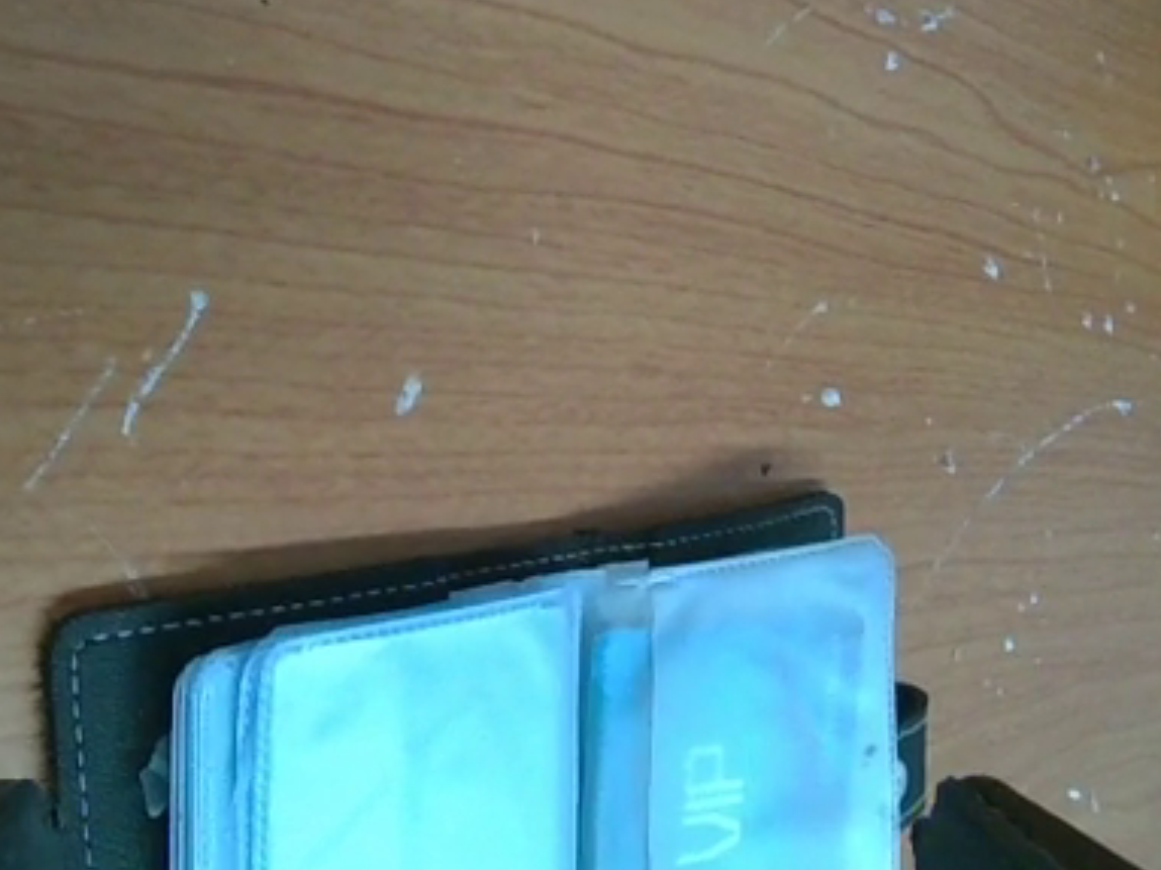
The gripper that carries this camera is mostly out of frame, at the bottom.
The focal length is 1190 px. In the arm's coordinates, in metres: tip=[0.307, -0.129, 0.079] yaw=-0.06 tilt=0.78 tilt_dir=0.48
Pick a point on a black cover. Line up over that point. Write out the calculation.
Black cover: pixel (122, 656)
Where the gripper would land: (167, 694)
Error right in the picture ≈ -0.002 m
Error up in the picture ≈ 0.003 m
Picture right, in the arm's axes = (cos(yaw), sin(yaw)) = (cos(-0.06), sin(-0.06)) = (0.998, -0.060)
Picture up, in the arm's axes = (-sin(yaw), cos(yaw)) = (0.060, 0.998)
Move = error right × picture right + error up × picture up = -0.002 × (0.998, -0.060) + 0.003 × (0.060, 0.998) = (-0.002, 0.003) m
Target = tip + move = (0.307, -0.129) + (-0.002, 0.003) = (0.305, -0.126) m
Distance to move = √((-0.002)² + 0.003²) = 0.004 m
Lined up already (within 0.02 m)? 0.004 < 0.02, so yes
